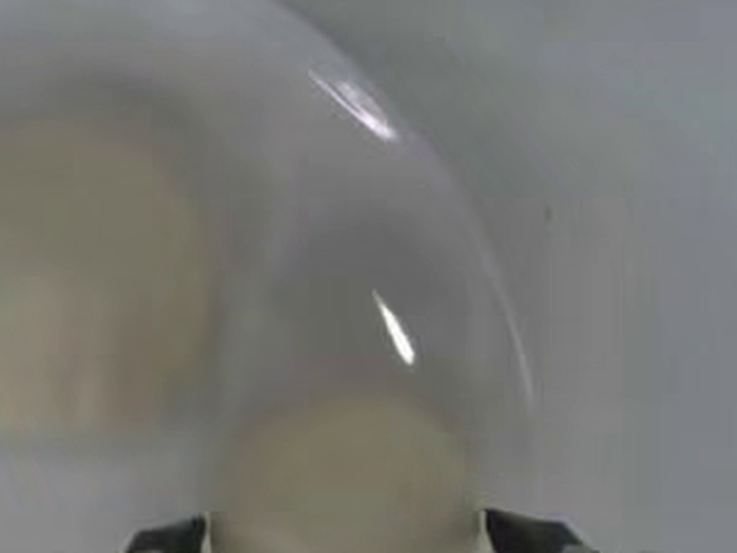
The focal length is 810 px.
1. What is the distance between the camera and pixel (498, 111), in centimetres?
Pixel (498, 111) appears at a camera distance of 27 cm.
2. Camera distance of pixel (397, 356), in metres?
The z-distance from the camera to pixel (397, 356) is 0.25 m.
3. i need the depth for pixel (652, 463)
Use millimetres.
From the viewpoint of this photo, pixel (652, 463) is 288 mm away.
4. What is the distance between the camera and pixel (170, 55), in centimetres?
The distance from the camera to pixel (170, 55) is 22 cm.
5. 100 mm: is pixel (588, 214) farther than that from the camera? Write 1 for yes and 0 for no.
1
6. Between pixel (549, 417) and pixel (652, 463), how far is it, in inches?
As the crow flies, pixel (652, 463) to pixel (549, 417) is 2 in.
